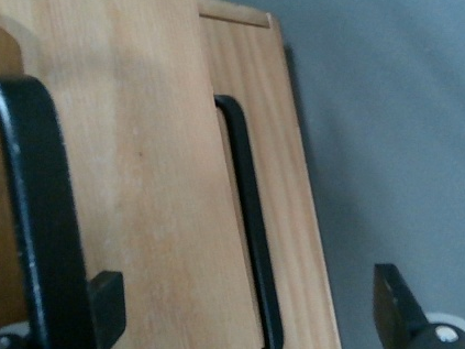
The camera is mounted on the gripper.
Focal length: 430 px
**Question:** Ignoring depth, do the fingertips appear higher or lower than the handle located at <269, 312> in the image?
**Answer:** In the image, the fingertips appear higher than the handle located at <269, 312>.

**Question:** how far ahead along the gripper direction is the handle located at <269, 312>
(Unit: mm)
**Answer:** 91 millimetres forward.

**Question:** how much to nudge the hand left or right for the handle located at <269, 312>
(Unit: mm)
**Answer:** My estimate is 9 millimetres to the right.

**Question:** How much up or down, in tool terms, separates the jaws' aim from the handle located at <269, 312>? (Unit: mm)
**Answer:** 71 millimetres down relative to the gripper axis.

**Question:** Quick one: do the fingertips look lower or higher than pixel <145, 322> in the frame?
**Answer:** The fingertips are higher in the frame.

